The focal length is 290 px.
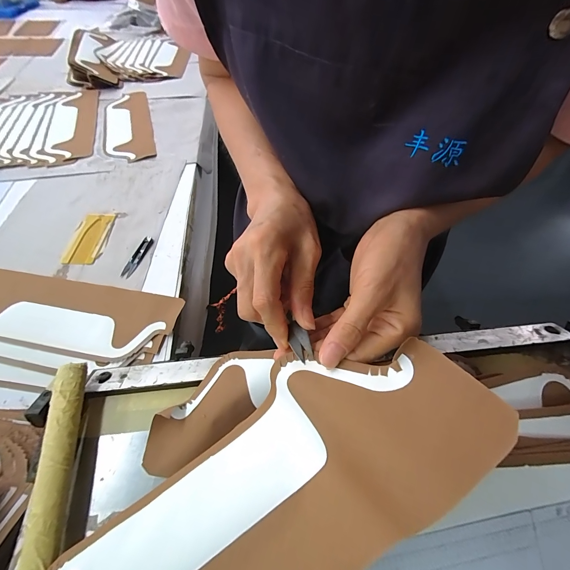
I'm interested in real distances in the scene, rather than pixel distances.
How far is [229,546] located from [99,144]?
39.05 inches

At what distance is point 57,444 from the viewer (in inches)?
10.71

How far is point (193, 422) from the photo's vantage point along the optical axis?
0.979 feet

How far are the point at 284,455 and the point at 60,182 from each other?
862 millimetres

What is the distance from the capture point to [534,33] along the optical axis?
0.15 meters

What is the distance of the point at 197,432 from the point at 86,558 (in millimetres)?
112

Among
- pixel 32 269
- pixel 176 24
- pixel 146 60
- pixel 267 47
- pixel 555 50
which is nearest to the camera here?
pixel 555 50

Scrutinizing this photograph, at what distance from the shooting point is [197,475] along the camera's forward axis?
244mm

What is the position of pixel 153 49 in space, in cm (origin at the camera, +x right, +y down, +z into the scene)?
(-57.0, -101.9, 127.3)

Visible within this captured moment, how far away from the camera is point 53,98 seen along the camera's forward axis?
1.02 meters

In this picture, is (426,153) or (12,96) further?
(12,96)

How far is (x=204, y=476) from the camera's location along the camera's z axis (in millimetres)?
241

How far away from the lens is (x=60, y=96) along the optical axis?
1.03 m

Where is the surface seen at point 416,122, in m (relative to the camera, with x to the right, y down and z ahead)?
(0.086, -0.107, 0.193)

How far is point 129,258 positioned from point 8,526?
42.3cm

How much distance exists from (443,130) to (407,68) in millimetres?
43

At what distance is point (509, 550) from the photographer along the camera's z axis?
22.5cm

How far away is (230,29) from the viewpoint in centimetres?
21.5

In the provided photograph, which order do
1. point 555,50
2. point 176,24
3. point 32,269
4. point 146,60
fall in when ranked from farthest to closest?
1. point 146,60
2. point 32,269
3. point 176,24
4. point 555,50

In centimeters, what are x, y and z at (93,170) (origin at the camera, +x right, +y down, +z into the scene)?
(-50.4, -30.2, 77.6)

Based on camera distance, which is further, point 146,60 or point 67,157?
point 146,60

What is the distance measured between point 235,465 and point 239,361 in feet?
0.35

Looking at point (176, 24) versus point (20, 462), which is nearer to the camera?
point (176, 24)
